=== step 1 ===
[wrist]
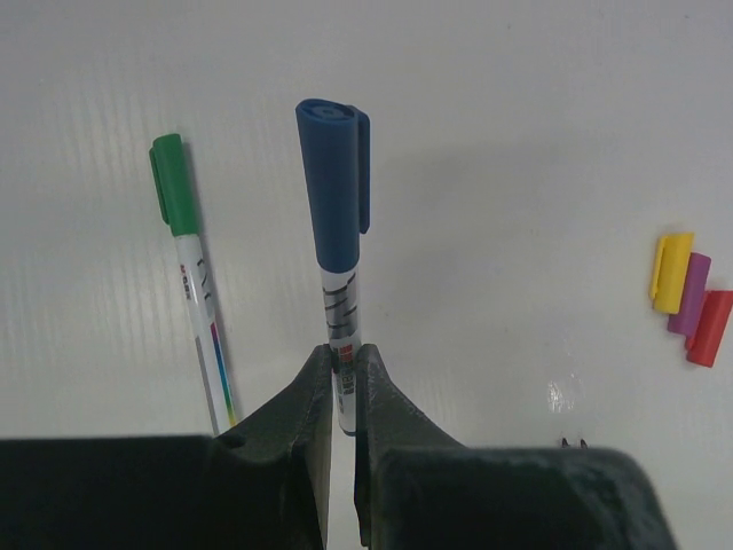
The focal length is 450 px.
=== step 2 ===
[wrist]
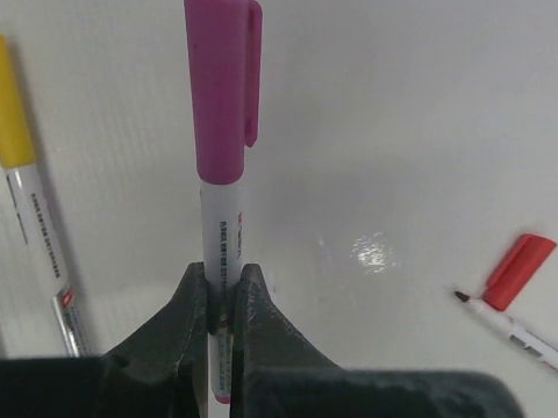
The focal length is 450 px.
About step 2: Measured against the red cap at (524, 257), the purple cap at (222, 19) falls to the left in the image.
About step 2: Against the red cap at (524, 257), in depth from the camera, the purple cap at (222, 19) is closer.
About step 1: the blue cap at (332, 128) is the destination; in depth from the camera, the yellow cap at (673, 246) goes closer
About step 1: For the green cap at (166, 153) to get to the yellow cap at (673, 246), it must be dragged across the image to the right.
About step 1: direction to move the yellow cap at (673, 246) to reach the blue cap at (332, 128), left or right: left
